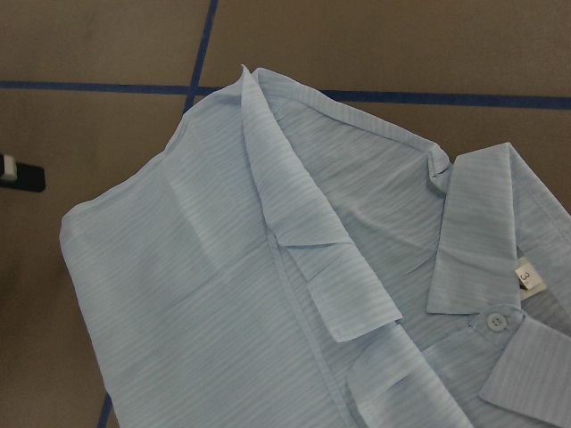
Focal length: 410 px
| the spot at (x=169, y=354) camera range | 14.3 in |
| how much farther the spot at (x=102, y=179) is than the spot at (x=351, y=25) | 2.4 in |
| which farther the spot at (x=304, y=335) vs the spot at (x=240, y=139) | The spot at (x=240, y=139) |
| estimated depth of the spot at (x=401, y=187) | 13.0 in |
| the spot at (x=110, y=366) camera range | 14.9 in |
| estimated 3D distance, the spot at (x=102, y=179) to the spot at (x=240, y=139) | 6.5 in |
